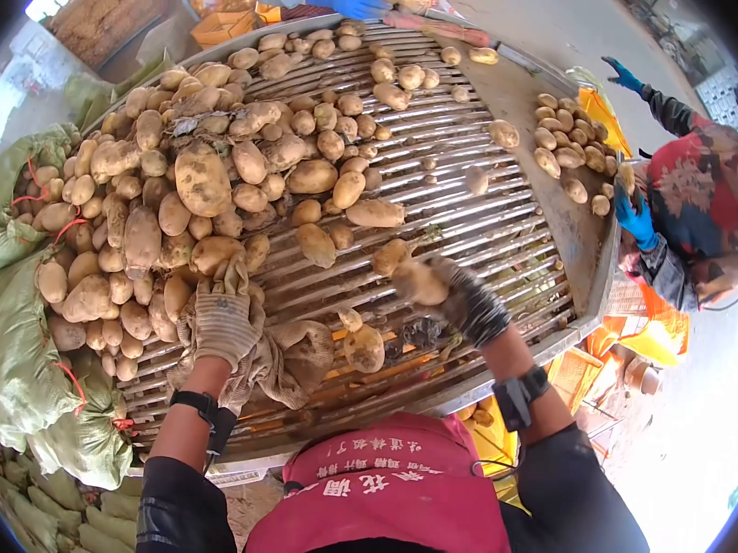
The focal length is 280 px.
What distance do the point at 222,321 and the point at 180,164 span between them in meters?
0.234

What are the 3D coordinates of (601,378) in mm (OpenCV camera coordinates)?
(1358, 578, 1148)

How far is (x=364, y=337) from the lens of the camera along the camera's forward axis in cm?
42.4

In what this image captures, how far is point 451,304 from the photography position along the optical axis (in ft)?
1.277

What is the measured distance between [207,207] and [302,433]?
0.426 m

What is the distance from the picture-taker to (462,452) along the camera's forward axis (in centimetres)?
33.4

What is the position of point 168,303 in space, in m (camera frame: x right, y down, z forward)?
(-0.320, 0.042, 0.368)

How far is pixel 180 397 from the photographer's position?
261mm

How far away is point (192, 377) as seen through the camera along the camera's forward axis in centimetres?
29.7

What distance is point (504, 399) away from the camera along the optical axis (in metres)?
0.282

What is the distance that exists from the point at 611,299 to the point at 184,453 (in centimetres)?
178.6

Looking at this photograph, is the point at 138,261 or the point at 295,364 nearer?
the point at 138,261

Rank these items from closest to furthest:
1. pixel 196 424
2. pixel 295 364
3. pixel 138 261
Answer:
pixel 196 424 → pixel 138 261 → pixel 295 364

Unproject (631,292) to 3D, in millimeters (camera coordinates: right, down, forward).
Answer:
(1386, 71, 1005)

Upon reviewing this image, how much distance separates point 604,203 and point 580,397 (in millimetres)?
585

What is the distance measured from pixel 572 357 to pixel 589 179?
1.027 meters

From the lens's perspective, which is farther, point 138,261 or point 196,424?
point 138,261

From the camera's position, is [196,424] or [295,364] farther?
[295,364]

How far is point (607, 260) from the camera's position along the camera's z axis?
19.18 inches

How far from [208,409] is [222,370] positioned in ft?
0.211

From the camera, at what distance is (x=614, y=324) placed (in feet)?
3.951

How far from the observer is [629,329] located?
1.079 metres

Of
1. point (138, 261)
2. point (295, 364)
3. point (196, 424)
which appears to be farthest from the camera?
point (295, 364)
